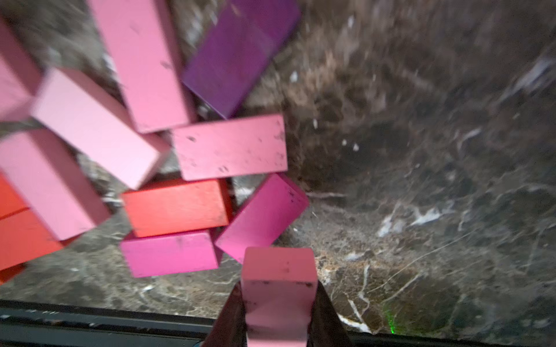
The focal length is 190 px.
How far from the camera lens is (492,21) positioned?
101 mm

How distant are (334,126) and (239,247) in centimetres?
9.2

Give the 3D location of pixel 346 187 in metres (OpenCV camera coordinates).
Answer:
(0.047, 0.006, 0.130)

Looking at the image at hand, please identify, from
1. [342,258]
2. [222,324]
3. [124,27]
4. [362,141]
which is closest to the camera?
[222,324]

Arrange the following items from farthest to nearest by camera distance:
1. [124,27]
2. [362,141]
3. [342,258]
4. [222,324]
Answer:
[342,258]
[362,141]
[124,27]
[222,324]

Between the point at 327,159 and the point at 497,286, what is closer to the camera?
the point at 327,159

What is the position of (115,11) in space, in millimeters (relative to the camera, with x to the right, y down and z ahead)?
(-72, -70, 88)

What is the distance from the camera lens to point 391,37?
0.339 feet

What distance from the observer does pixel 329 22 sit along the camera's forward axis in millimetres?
101

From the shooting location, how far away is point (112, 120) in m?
0.103

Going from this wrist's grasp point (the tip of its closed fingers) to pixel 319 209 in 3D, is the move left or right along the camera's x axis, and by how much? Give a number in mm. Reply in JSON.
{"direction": "right", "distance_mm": 30}

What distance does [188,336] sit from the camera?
17.5 cm

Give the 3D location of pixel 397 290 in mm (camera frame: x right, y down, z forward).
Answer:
(98, 85, 158)

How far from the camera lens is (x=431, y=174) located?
0.127 m

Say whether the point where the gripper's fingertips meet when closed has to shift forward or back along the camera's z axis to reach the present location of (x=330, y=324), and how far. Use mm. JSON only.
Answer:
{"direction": "back", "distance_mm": 29}

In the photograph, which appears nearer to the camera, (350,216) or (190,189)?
(190,189)

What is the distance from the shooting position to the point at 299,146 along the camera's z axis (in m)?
0.121

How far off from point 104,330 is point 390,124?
0.902 feet

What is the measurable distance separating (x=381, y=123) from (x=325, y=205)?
5.9cm

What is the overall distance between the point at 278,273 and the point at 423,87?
123 millimetres

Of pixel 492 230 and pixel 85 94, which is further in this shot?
pixel 492 230

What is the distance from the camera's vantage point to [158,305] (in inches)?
6.41

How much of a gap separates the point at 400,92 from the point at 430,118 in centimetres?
2.5

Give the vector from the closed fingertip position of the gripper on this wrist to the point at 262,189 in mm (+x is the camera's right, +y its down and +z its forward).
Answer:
(-8, -44, 17)

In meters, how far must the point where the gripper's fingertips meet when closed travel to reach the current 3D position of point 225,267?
0.069

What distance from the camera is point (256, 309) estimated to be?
0.262 feet

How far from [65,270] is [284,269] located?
0.187 m
